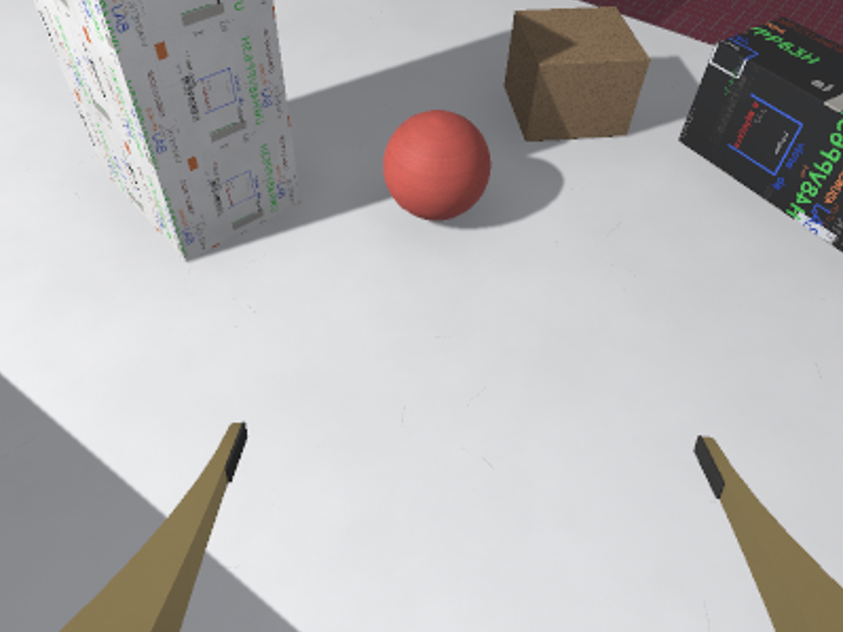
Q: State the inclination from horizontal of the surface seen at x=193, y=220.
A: 90 degrees
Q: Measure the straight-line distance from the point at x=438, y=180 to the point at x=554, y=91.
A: 13.3 cm
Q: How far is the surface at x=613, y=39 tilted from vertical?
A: 90 degrees
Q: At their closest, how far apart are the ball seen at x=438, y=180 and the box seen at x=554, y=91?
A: 6.6 cm
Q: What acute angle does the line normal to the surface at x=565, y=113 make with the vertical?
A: 90 degrees
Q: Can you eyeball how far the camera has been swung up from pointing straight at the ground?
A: 40 degrees
